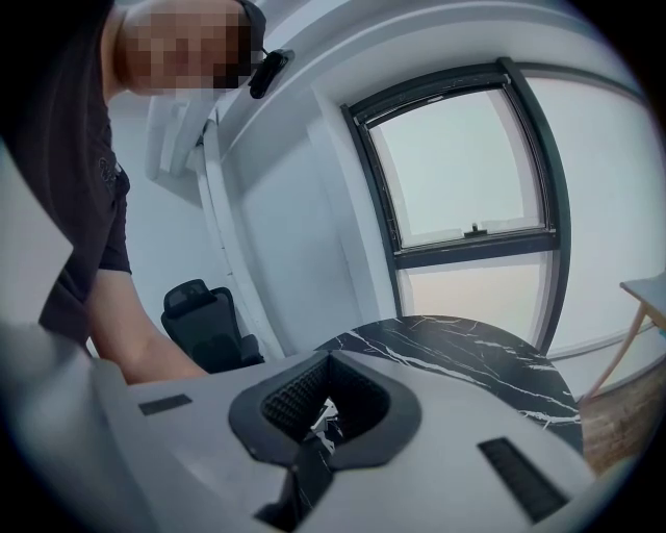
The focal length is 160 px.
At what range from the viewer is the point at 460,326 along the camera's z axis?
0.432m

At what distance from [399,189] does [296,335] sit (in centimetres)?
107.1

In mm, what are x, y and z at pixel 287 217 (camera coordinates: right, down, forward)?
(-220, -265, 715)

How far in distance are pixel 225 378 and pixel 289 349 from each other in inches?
48.23

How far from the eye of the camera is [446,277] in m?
0.728

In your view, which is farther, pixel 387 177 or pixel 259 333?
pixel 259 333

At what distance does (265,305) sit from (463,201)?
4.411 ft

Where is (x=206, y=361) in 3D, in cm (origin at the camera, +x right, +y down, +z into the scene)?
(-77.1, 54.0, 72.9)

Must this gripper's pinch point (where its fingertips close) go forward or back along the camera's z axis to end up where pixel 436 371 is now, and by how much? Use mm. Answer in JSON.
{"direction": "forward", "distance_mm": 220}

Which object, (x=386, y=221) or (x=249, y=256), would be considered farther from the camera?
(x=249, y=256)

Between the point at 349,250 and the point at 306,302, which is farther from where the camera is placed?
the point at 306,302

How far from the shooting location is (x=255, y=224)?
2.837 feet

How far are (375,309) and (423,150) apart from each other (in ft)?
2.550

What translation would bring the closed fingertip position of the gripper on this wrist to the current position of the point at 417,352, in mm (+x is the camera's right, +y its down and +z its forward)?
(257, 185, 305)

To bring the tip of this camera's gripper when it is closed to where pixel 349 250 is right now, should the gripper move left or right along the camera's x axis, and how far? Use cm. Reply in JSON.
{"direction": "right", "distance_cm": 6.5}

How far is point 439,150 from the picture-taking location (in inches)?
21.51

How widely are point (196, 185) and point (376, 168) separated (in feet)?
4.228

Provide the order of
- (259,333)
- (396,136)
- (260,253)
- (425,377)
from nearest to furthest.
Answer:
(425,377), (396,136), (259,333), (260,253)

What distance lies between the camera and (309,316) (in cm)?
86.7

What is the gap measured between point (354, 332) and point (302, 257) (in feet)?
1.356

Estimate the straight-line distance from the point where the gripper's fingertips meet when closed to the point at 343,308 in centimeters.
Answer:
62.1

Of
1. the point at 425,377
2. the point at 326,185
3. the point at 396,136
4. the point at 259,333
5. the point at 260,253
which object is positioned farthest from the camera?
the point at 260,253

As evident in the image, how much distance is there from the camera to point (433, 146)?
0.551 metres

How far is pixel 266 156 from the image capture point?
66.3 cm

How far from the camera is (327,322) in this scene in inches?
31.64

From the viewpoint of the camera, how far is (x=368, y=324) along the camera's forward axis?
64.1 cm

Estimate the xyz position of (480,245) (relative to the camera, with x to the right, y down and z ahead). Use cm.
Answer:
(65.8, -12.4, 55.8)
